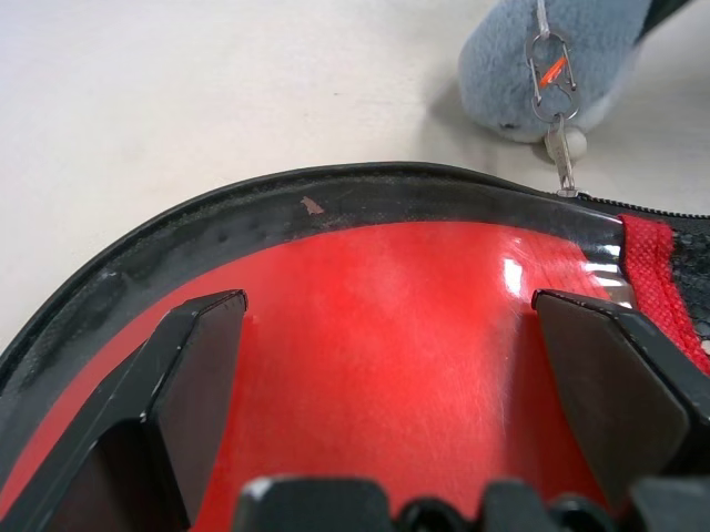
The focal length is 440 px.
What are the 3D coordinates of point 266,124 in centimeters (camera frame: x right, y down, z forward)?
(-3.5, -5.6, 17.1)

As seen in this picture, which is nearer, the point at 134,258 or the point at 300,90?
the point at 134,258

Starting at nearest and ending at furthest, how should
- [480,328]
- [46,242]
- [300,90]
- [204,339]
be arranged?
1. [204,339]
2. [480,328]
3. [46,242]
4. [300,90]

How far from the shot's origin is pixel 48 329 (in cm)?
10.5

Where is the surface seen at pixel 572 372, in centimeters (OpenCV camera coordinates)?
(4.4, 2.1, 8.8)

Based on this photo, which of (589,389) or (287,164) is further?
(287,164)

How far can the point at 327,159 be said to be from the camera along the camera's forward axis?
15.8 centimetres

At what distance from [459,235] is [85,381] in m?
0.100

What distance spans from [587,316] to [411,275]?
4.5 centimetres

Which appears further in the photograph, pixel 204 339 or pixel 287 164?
pixel 287 164

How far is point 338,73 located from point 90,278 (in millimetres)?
133

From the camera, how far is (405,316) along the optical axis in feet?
0.354

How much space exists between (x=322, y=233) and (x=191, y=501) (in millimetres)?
75

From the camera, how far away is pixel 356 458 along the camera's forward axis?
0.091 meters

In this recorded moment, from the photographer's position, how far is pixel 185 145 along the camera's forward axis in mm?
165

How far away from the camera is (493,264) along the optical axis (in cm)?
11.5

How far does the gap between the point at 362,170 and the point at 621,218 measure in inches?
2.87

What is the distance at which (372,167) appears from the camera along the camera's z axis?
0.435 ft

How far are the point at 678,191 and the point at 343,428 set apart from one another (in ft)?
0.424

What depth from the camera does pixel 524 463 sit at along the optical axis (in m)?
0.089

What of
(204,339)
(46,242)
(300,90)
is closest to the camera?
(204,339)

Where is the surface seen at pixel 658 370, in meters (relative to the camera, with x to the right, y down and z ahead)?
(0.045, 0.015, 0.064)

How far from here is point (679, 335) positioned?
0.331ft
